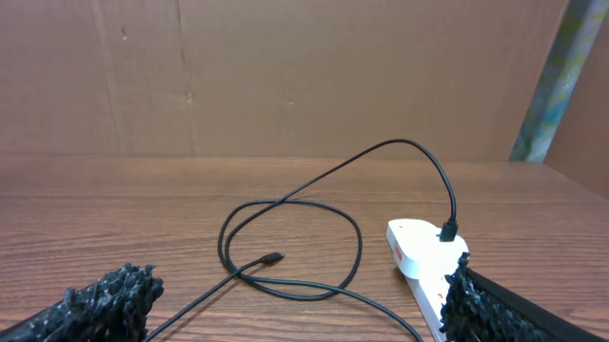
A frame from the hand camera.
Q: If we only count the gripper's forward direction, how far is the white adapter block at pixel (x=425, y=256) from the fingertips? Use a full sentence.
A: In the gripper's forward direction, the gap from the tips to the white adapter block at pixel (x=425, y=256) measures 6.5in.
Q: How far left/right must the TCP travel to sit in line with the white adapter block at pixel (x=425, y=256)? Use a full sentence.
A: Lining my fingers up with the white adapter block at pixel (x=425, y=256) takes a sideways move of 4.7in right.
